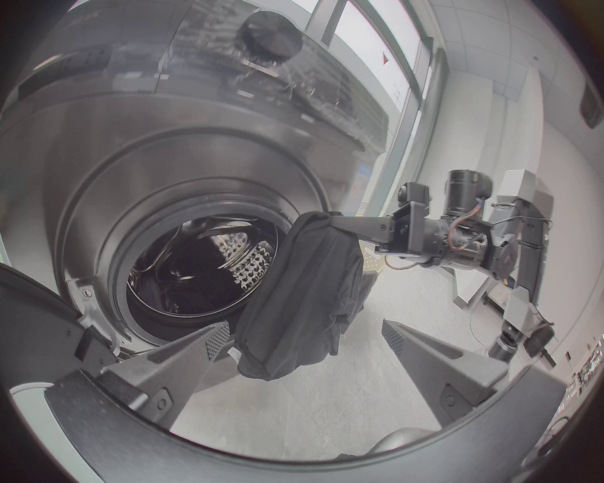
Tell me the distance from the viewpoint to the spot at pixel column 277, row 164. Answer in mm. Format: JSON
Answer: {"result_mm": 185}
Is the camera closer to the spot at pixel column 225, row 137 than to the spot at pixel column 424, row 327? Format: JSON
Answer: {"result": true}
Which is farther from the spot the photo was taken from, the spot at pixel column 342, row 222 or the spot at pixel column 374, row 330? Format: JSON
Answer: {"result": "spot at pixel column 374, row 330"}
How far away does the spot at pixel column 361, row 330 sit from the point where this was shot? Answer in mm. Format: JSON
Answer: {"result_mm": 791}
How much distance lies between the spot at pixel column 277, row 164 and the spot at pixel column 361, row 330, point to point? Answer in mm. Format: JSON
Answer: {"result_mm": 910}
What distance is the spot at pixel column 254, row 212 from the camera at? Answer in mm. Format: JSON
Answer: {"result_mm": 199}
